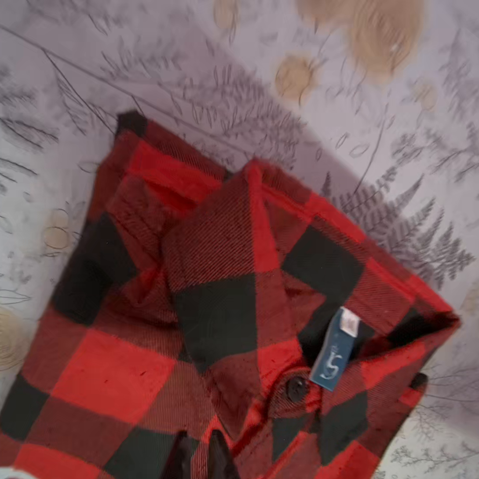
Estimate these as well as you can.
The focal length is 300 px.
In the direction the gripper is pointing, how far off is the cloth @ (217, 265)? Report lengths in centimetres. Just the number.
6.0
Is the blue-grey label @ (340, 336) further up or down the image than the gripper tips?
Up
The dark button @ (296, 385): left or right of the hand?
right
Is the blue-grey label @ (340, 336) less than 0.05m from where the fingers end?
No
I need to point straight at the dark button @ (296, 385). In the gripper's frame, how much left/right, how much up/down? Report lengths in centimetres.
5.5 right, 4.5 down
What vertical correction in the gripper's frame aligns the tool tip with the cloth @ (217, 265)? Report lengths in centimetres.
3.0 up
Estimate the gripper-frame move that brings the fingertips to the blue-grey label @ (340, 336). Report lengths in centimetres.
8.2 right, 2.3 down, 7.7 forward
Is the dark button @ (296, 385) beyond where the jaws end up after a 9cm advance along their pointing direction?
No
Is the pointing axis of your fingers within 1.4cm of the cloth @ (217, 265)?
No
